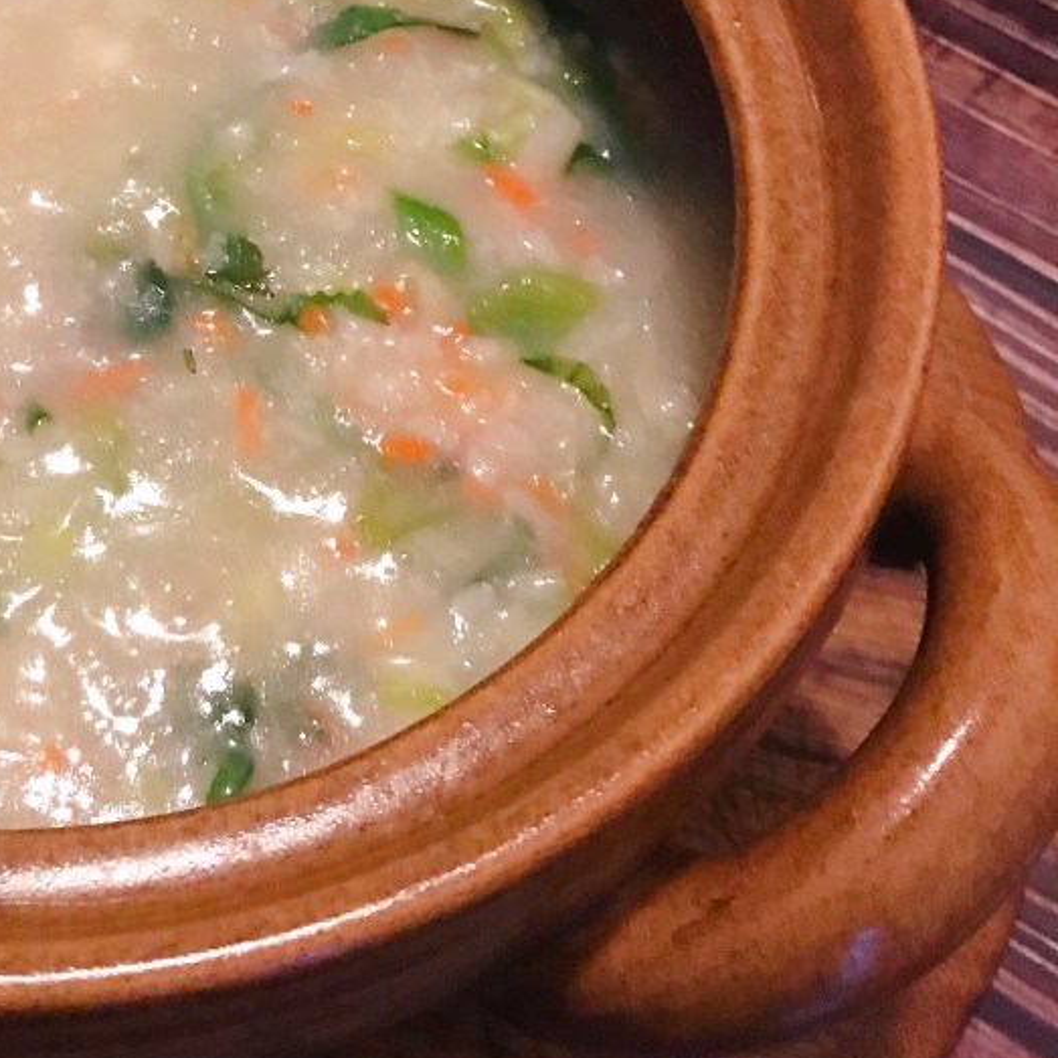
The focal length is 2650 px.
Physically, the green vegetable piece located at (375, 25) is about 2.3 cm in length.
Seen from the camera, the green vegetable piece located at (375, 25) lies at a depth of 37.1 cm.
